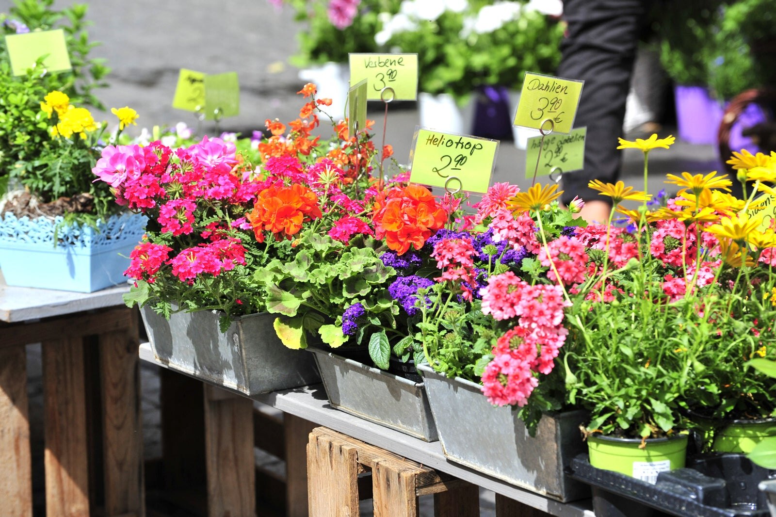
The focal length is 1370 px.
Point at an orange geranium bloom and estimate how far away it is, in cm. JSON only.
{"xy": [407, 217], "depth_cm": 171.3}
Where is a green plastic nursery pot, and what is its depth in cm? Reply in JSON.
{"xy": [636, 456], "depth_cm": 146.4}
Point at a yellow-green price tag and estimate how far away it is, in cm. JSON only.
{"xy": [452, 161], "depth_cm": 182.9}
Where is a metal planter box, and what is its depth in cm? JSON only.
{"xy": [229, 351], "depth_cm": 185.0}
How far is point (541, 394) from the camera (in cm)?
149.0
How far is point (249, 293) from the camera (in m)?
1.83
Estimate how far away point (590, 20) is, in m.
2.62
